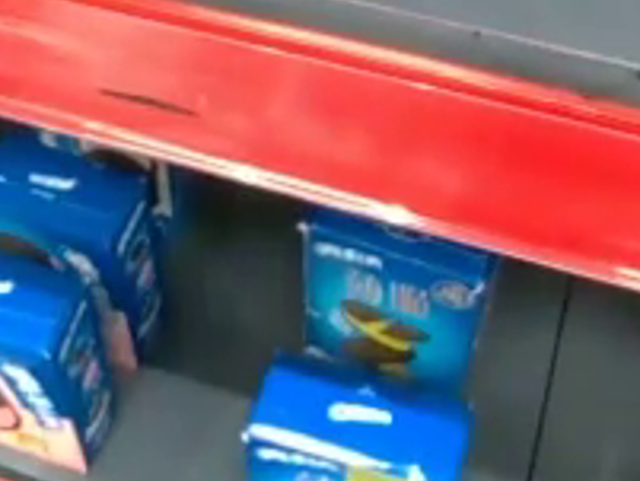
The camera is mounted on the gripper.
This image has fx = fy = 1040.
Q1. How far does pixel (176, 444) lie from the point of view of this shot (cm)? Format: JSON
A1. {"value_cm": 61.6}

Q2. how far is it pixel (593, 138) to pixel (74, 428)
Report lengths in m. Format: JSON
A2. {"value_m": 0.404}

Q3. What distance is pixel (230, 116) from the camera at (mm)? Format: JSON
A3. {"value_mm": 256}

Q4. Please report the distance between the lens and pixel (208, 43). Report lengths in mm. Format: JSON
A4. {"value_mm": 247}

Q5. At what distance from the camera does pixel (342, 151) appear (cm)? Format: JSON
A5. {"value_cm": 25.2}

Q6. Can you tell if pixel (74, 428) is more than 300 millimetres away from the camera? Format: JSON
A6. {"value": true}

